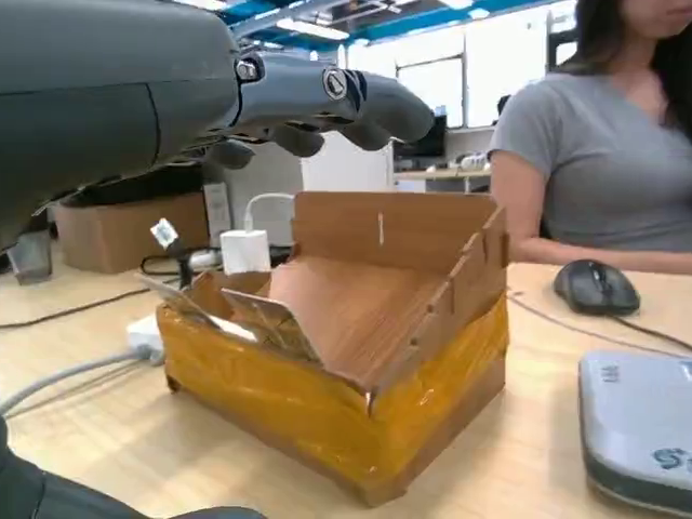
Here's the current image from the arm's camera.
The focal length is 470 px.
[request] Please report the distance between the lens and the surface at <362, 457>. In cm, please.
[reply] 23.0
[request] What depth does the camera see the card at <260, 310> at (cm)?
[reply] 23.9
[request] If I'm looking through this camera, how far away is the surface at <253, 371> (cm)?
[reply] 27.2
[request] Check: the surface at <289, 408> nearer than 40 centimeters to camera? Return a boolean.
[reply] true
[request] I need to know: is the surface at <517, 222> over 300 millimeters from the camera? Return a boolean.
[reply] true
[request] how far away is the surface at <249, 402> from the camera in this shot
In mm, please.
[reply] 285
